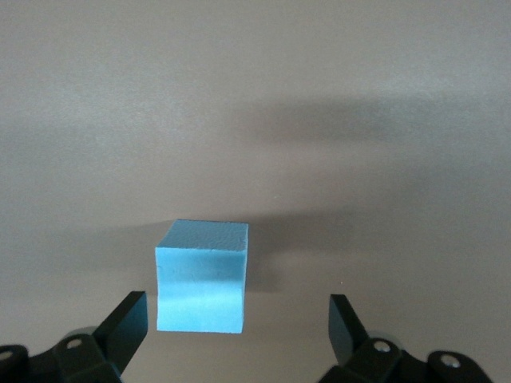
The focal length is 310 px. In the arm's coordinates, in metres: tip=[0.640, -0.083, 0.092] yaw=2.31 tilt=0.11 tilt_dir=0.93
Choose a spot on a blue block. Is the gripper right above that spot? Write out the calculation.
Blue block: at (200, 280)
Where the gripper would land: (240, 281)
Gap right in the picture ≈ -0.026 m
Gap up in the picture ≈ 0.001 m
Picture right, in the arm's axes = (cos(yaw), sin(yaw)) = (cos(2.31), sin(2.31)) = (-0.674, 0.739)
Picture up, in the arm's axes = (-sin(yaw), cos(yaw)) = (-0.739, -0.674)
Move = gap right × picture right + gap up × picture up = -0.026 × (-0.674, 0.739) + 0.001 × (-0.739, -0.674) = (0.017, -0.020) m
Goal = tip + move = (0.640, -0.083) + (0.017, -0.020) = (0.657, -0.103) m
Distance to move = √(0.017² + (-0.020)²) = 0.026 m
Lined up (within 0.02 m)? 0.026 ≥ 0.02, so no
